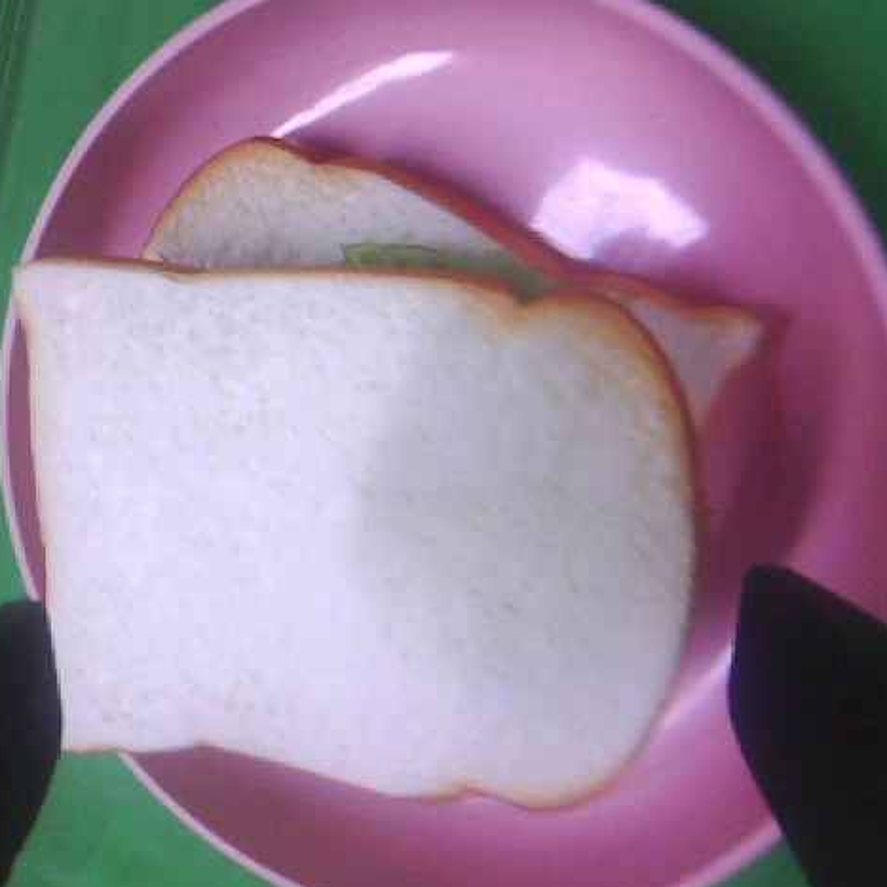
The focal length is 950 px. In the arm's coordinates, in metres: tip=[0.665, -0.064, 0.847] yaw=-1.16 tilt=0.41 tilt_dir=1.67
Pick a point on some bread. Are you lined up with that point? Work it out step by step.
Bread: pixel (369, 536)
Spot straight below the gripper: (483, 519)
Gap right in the picture: about -0.021 m
Gap up in the picture: about -0.006 m
Picture right, in the arm's axes = (cos(yaw), sin(yaw)) = (cos(-1.16), sin(-1.16)) = (0.399, -0.917)
Picture up, in the arm's axes = (-sin(yaw), cos(yaw)) = (0.917, 0.399)
Move = gap right * picture right + gap up * picture up = -0.021 * (0.399, -0.917) + (-0.006) * (0.917, 0.399) = (-0.014, 0.017) m
Goal = tip + move = (0.665, -0.064) + (-0.014, 0.017) = (0.651, -0.047) m
Distance to move = sqrt((-0.014)^2 + 0.017^2) = 0.022 m
Lined up (within 0.02 m)? 0.022 >= 0.02, so no
